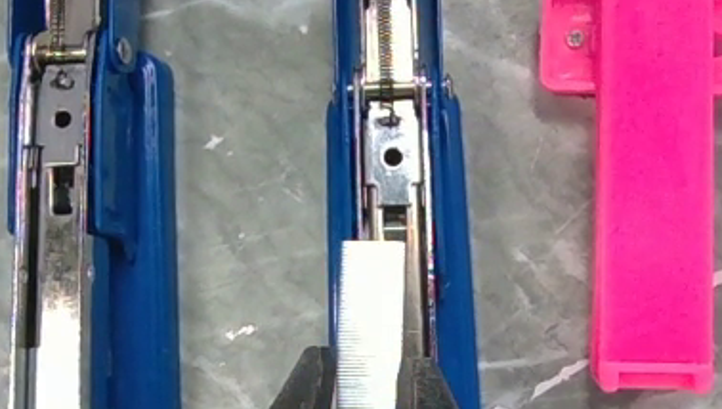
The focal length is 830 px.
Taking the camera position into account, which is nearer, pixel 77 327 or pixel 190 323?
pixel 77 327

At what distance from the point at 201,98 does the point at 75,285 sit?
0.191ft

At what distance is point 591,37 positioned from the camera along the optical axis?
0.193 m

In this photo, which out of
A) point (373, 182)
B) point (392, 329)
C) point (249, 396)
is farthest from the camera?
point (249, 396)

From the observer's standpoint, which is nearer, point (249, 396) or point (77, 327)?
point (77, 327)

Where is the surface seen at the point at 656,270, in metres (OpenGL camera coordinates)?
(0.065, -0.014, -0.178)

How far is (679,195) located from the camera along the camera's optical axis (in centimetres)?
17.9

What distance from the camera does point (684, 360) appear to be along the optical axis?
174 millimetres

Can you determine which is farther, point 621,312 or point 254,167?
point 254,167

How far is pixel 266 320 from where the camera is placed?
199 mm

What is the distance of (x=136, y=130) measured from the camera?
0.201m

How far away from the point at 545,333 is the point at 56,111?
0.121 metres

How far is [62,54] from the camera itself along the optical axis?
0.189 m

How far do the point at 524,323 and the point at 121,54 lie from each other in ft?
0.360

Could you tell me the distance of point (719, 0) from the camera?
0.190 metres

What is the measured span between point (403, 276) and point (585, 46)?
78 mm

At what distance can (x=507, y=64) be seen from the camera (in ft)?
0.671

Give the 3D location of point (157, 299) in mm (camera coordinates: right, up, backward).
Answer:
(-47, -22, -195)

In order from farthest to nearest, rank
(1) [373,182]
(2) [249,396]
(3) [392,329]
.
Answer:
(2) [249,396]
(1) [373,182]
(3) [392,329]

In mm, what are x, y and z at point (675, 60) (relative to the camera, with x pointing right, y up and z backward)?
(70, 32, -183)

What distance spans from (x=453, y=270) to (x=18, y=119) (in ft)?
0.329

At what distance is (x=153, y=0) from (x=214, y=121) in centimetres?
3.5

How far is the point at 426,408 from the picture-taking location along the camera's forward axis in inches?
4.38
